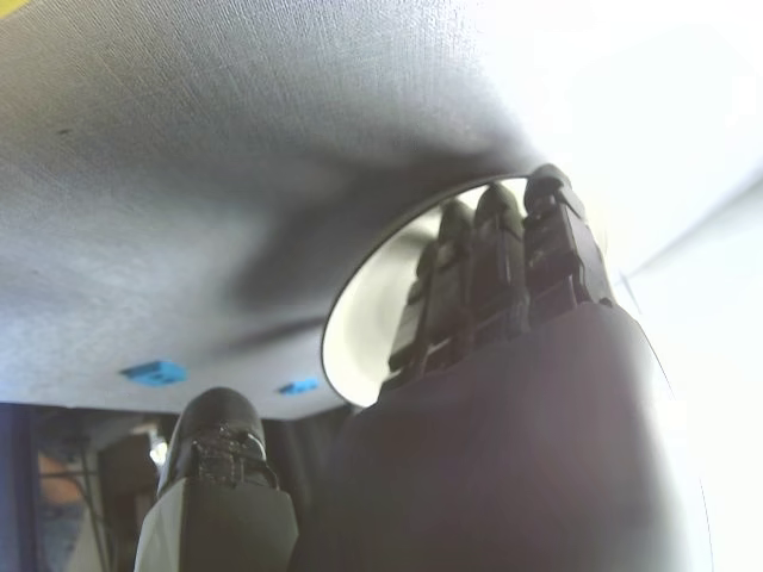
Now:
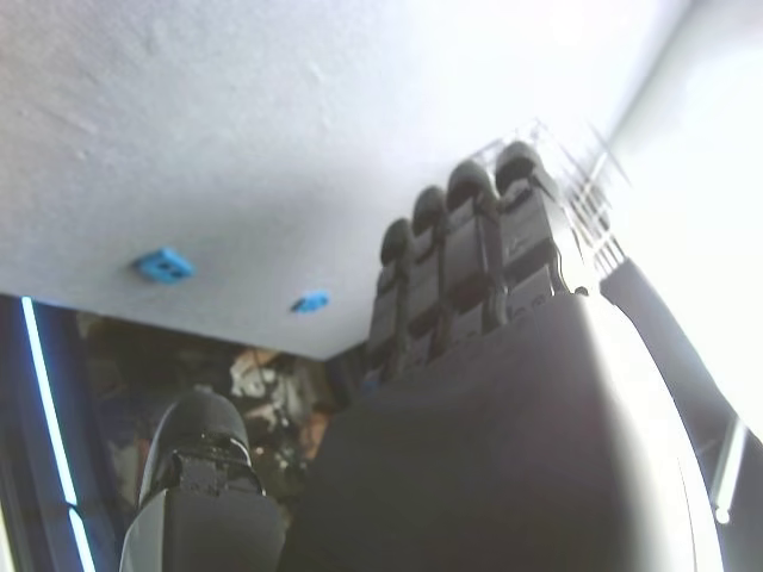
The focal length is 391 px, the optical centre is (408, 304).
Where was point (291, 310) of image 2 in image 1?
[278, 392]
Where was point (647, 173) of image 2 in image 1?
[666, 327]
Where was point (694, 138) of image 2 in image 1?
[723, 314]
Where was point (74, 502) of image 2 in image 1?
out of view
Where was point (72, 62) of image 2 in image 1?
[112, 236]
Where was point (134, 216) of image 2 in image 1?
[138, 340]
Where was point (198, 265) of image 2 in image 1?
[194, 369]
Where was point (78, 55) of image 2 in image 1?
[122, 231]
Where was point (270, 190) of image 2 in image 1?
[297, 320]
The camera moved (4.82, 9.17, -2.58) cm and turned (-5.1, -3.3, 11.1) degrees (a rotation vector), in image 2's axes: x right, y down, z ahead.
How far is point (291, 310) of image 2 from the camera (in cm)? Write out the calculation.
In image 1: (278, 392)
Lens distortion: small
Corrected for the turn = (278, 392) rotated by (5.1, 3.3, -11.1) degrees = (320, 375)
Disparity in y = 375 - 310 = 65 px
Pixels from centre = 375 - 304 = 71 px
Depth = (focal length · move down - pixels from centre · move ahead) / disparity = (391 · 9.17 - 71 · (-2.58)) / 65 = (3585.47 - (-183.18)) / 65 = 3768.65 / 65 = 58.0 cm
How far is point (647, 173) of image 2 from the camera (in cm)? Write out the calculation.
In image 1: (666, 327)
Lens distortion: small
Corrected for the turn = (666, 327) rotated by (5.1, 3.3, -11.1) degrees = (697, 238)
Disparity in y = 238 - 173 = 65 px
Pixels from centre = 238 - 304 = -66 px
Depth = (focal length · move down - pixels from centre · move ahead) / disparity = (391 · 9.17 - (-66) · (-2.58)) / 65 = (3585.47 - 170.28) / 65 = 3415.19 / 65 = 52.5 cm
